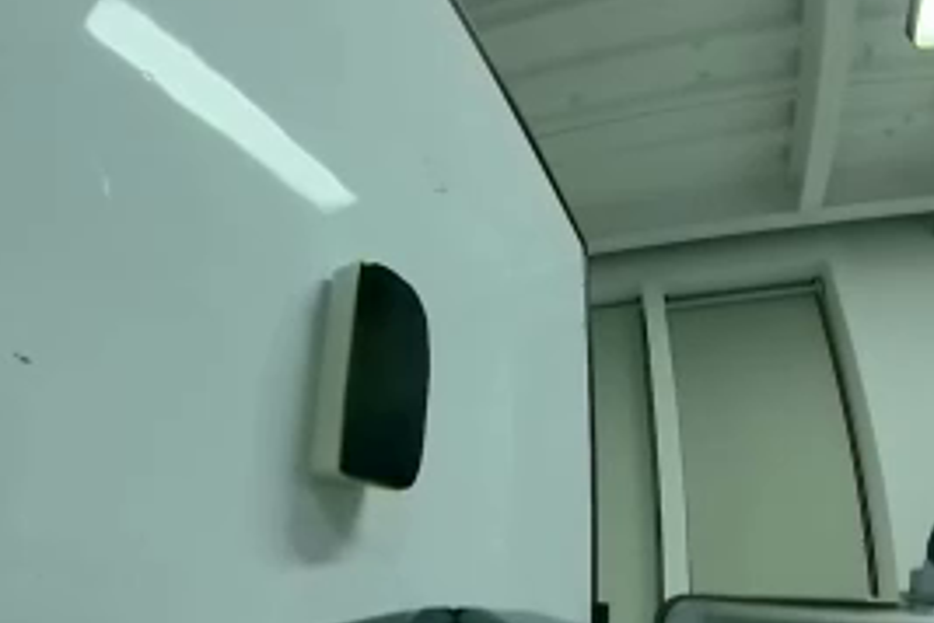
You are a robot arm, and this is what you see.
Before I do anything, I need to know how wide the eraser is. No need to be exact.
6 cm
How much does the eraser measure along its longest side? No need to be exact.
11 cm
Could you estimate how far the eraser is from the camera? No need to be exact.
25 cm
